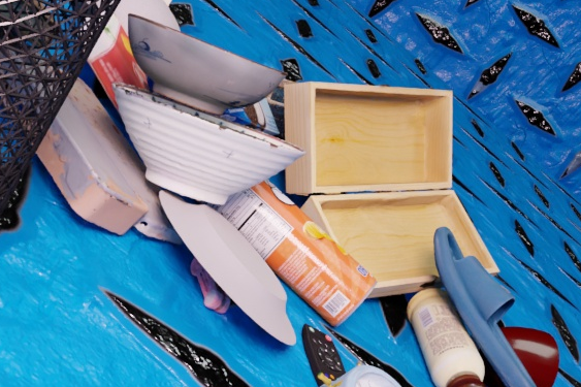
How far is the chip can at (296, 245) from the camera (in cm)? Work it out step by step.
Opposite edges: (235, 194), (357, 309)
True size across the view ≈ 16.2 cm
Size in the image = √((357 - 235)² + (309 - 194)²) = 168 px
Focal length ≈ 950 px
Distance from the camera = focal length × true size / size in the image = 950 × 16.2 / 168 = 91.6 cm
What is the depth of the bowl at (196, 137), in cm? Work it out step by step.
Opposite edges: (114, 88), (302, 154)
True size across the view ≈ 17.3 cm
Size in the image = √((302 - 114)² + (154 - 88)²) = 199 px
Distance from the camera = focal length × true size / size in the image = 950 × 17.3 / 199 = 82.6 cm
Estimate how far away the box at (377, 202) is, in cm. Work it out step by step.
Opposite edges: (391, 86), (391, 296)
True size across the view ≈ 24.4 cm
Size in the image = 296 - 86 = 210 px
Distance from the camera = focal length × true size / size in the image = 950 × 24.4 / 210 = 110.4 cm
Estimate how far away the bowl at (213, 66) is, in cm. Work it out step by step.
Opposite edges: (127, 27), (277, 86)
True size across the view ≈ 14.2 cm
Size in the image = √((277 - 127)² + (86 - 27)²) = 161 px
Distance from the camera = focal length × true size / size in the image = 950 × 14.2 / 161 = 83.8 cm
